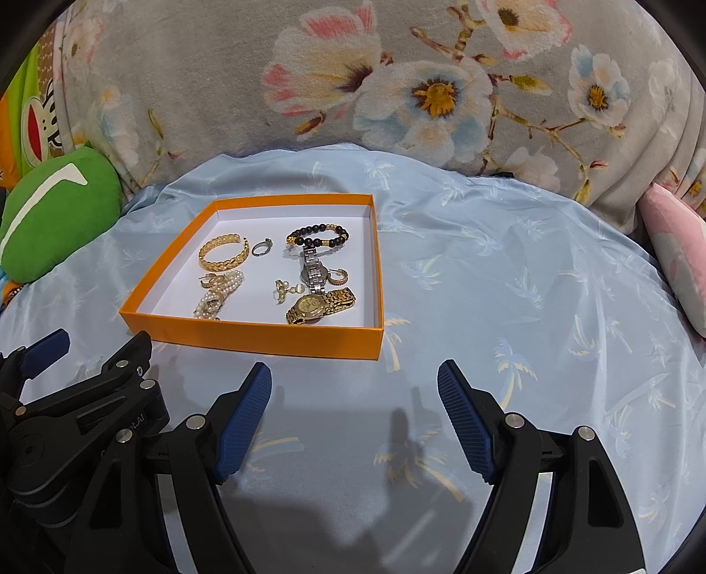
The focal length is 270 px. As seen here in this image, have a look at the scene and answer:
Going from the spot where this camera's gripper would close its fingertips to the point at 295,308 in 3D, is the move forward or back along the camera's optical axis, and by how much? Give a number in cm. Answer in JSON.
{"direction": "forward", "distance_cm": 6.8}

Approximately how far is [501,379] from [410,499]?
0.100 metres

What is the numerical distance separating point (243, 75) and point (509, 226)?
1.431ft

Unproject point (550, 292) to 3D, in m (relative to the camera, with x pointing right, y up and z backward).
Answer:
(0.195, 0.004, -0.222)

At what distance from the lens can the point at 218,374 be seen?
0.160 metres

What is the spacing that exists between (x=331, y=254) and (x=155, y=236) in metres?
0.261

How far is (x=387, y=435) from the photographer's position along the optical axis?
0.442 feet

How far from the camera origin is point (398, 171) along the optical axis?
337mm

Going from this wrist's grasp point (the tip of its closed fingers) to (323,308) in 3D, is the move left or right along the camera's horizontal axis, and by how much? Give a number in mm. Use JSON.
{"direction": "left", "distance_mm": 24}

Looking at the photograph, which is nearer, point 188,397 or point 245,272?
point 188,397

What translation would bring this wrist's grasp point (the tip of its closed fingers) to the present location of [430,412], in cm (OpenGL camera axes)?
(4.3, -3.1, -1.6)

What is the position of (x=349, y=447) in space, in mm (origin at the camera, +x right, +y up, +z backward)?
(-3, -80, -129)

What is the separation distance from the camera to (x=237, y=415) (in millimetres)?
75

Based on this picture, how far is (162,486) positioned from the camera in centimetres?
9.4

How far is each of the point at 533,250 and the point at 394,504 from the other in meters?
0.289

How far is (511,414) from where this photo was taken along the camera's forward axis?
6.9 cm

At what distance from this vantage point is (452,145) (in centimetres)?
37.4

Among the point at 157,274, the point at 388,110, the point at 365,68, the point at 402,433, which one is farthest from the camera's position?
the point at 388,110

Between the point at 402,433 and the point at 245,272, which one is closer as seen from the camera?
the point at 402,433

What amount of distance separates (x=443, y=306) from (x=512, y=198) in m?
0.261

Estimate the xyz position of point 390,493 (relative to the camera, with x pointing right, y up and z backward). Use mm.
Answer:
(17, -97, -109)

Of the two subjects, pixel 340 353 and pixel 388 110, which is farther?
pixel 388 110

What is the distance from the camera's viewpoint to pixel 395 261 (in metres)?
0.261

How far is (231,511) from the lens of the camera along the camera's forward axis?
0.094 m

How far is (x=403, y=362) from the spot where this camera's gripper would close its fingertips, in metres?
0.055

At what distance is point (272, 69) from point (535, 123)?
423mm

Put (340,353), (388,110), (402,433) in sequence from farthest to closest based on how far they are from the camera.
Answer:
(388,110) > (340,353) > (402,433)
